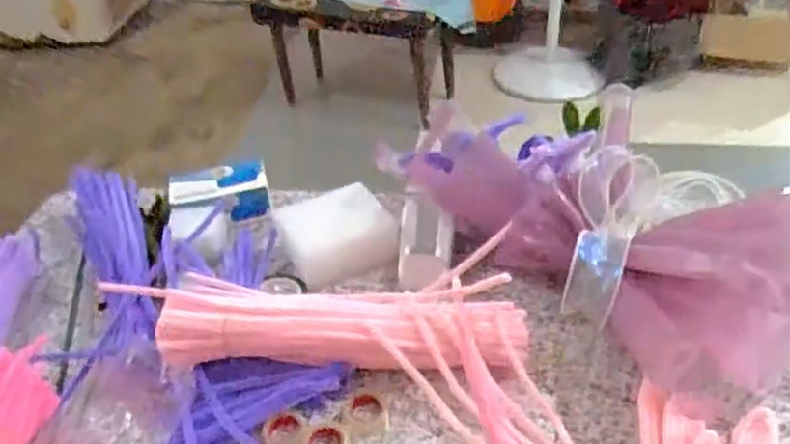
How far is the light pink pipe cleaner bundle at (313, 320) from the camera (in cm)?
57.8
